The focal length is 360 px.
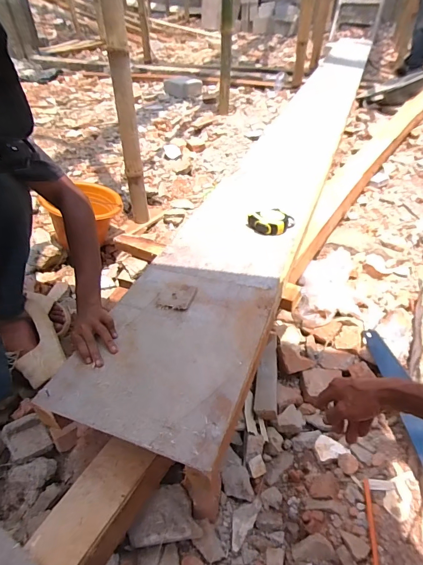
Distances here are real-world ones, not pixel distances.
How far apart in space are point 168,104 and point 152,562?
2.499 m

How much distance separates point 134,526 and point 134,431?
0.232m

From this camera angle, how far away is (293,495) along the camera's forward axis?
0.730m

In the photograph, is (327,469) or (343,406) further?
(327,469)

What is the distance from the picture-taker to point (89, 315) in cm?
74.2

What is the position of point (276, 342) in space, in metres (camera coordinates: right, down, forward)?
(0.172, 0.160, 0.964)

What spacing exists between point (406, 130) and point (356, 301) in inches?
54.36

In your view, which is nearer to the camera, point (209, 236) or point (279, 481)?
point (279, 481)

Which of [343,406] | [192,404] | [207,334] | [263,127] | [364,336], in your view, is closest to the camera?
[343,406]

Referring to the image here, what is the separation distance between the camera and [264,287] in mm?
808

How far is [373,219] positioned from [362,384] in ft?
3.344

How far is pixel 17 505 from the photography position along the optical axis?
2.509ft

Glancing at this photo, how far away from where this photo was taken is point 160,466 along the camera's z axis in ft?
2.252

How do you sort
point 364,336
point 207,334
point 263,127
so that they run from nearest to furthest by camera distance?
point 207,334 → point 364,336 → point 263,127

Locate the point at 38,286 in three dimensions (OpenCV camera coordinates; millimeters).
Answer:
(-536, 14, 1122)

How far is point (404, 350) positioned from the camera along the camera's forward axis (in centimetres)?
94.1

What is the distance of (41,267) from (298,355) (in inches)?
33.44

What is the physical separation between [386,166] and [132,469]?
1663 millimetres

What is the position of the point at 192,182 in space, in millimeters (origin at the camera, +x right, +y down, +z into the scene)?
(-88, -452, 1643)

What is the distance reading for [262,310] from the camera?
755mm

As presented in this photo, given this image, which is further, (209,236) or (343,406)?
(209,236)

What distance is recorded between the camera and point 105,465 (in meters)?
0.677

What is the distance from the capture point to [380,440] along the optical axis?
793 mm
